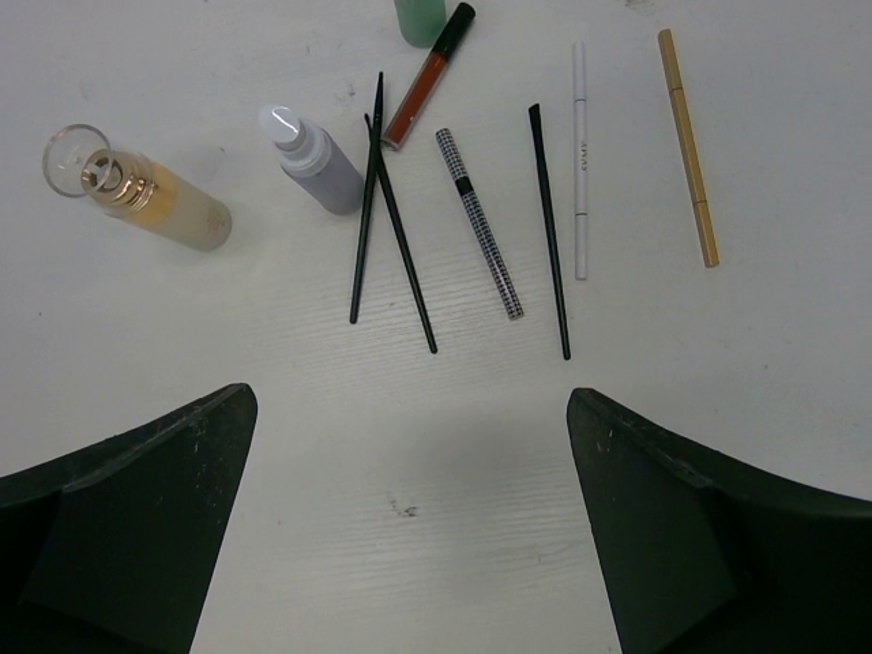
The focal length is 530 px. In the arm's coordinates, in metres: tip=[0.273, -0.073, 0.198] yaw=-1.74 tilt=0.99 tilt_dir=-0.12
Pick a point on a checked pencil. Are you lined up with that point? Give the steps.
Checked pencil: at (480, 225)
Where the gripper would land if lowered straight down: (443, 393)
Gap right in the picture ≈ 0.023 m
Gap up in the picture ≈ 0.102 m
Picture right, in the arm's axes = (cos(yaw), sin(yaw)) = (cos(-1.74), sin(-1.74)) = (-0.168, -0.986)
Picture up, in the arm's axes = (-sin(yaw), cos(yaw)) = (0.986, -0.168)
Move = gap right × picture right + gap up × picture up = 0.023 × (-0.168, -0.986) + 0.102 × (0.986, -0.168) = (0.097, -0.040) m
Goal = tip + move = (0.273, -0.073) + (0.097, -0.040) = (0.370, -0.113) m
Length of the move = √(0.097² + (-0.040)²) = 0.105 m
Lined up (within 0.02 m)? 0.105 ≥ 0.02, so no
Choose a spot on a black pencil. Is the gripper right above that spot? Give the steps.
Black pencil: at (549, 232)
Where the gripper would land if lowered straight down: (443, 393)
Gap right in the picture ≈ 0.066 m
Gap up in the picture ≈ 0.100 m
Picture right, in the arm's axes = (cos(yaw), sin(yaw)) = (cos(-1.74), sin(-1.74)) = (-0.168, -0.986)
Picture up, in the arm's axes = (-sin(yaw), cos(yaw)) = (0.986, -0.168)
Move = gap right × picture right + gap up × picture up = 0.066 × (-0.168, -0.986) + 0.100 × (0.986, -0.168) = (0.088, -0.082) m
Goal = tip + move = (0.273, -0.073) + (0.088, -0.082) = (0.361, -0.155) m
Length of the move = √(0.088² + (-0.082)²) = 0.120 m
Lined up (within 0.02 m)? 0.120 ≥ 0.02, so no
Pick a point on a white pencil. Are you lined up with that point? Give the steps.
White pencil: at (581, 164)
Where the gripper would land if lowered straight down: (443, 393)
Gap right in the picture ≈ 0.085 m
Gap up in the picture ≈ 0.141 m
Picture right, in the arm's axes = (cos(yaw), sin(yaw)) = (cos(-1.74), sin(-1.74)) = (-0.168, -0.986)
Picture up, in the arm's axes = (-sin(yaw), cos(yaw)) = (0.986, -0.168)
Move = gap right × picture right + gap up × picture up = 0.085 × (-0.168, -0.986) + 0.141 × (0.986, -0.168) = (0.125, -0.107) m
Goal = tip + move = (0.273, -0.073) + (0.125, -0.107) = (0.398, -0.180) m
Length of the move = √(0.125² + (-0.107)²) = 0.165 m
Lined up (within 0.02 m)? 0.165 ≥ 0.02, so no
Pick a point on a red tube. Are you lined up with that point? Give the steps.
Red tube: at (428, 75)
Where the gripper would land if lowered straight down: (443, 393)
Gap right in the picture ≈ -0.010 m
Gap up in the picture ≈ 0.200 m
Picture right, in the arm's axes = (cos(yaw), sin(yaw)) = (cos(-1.74), sin(-1.74)) = (-0.168, -0.986)
Picture up, in the arm's axes = (-sin(yaw), cos(yaw)) = (0.986, -0.168)
Move = gap right × picture right + gap up × picture up = -0.010 × (-0.168, -0.986) + 0.200 × (0.986, -0.168) = (0.199, -0.024) m
Goal = tip + move = (0.273, -0.073) + (0.199, -0.024) = (0.472, -0.097) m
Length of the move = √(0.199² + (-0.024)²) = 0.200 m
Lined up (within 0.02 m)? 0.200 ≥ 0.02, so no
